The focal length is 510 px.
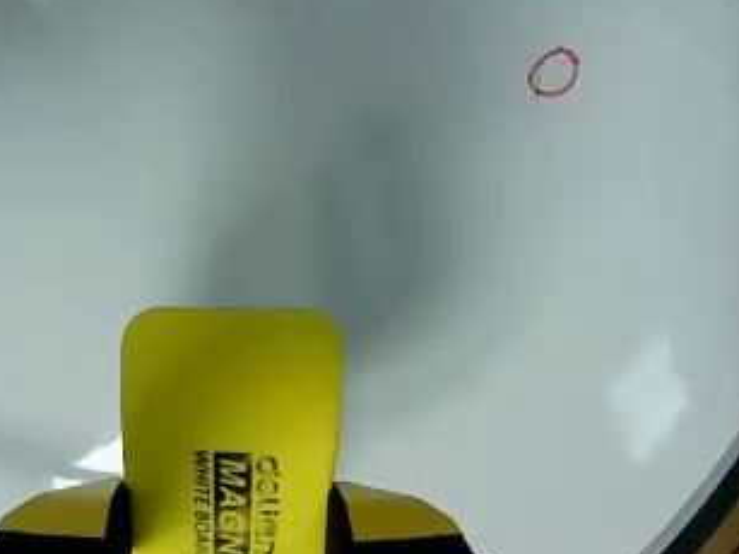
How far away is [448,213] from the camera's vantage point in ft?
0.674

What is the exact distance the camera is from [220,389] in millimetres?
104

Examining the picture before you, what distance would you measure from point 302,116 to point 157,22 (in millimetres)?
73

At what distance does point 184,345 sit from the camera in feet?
0.339

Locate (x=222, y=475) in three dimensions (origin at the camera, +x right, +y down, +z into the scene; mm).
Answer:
(-30, 44, 102)

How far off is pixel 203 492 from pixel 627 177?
23.7 cm

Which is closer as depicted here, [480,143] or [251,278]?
[251,278]

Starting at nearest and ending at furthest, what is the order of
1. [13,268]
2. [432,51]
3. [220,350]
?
1. [220,350]
2. [13,268]
3. [432,51]

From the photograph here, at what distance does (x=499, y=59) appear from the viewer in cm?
21.6

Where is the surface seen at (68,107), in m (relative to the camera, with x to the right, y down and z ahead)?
(-0.115, -0.068, 0.166)

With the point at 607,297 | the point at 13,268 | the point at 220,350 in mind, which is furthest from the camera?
the point at 607,297

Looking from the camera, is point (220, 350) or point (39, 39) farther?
point (39, 39)

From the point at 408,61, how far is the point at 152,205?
0.399 feet

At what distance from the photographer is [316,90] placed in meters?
0.192

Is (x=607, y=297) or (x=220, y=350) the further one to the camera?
(x=607, y=297)

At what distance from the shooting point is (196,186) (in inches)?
7.05

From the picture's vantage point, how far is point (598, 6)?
238mm

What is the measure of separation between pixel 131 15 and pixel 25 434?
17.9cm

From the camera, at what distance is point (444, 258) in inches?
8.04

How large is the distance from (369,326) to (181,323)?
0.329 ft

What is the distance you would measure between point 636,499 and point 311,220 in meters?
0.231

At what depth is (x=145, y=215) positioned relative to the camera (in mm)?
174

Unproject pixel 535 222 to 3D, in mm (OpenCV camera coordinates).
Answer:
(75, -23, 217)
